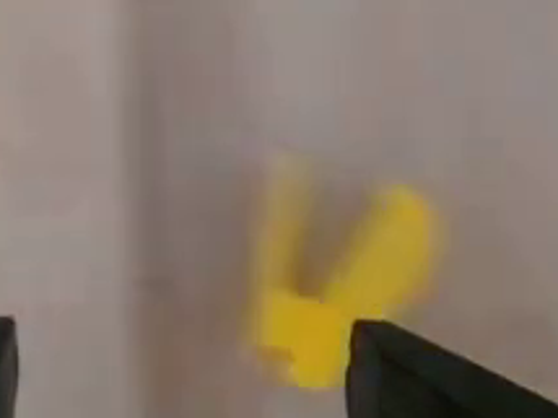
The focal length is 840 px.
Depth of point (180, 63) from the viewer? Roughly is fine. 163 mm
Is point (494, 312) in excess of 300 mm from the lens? no
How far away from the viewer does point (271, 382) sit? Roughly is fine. 161 mm
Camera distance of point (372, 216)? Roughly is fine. 165 mm
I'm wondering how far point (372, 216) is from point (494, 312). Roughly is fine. 28 mm
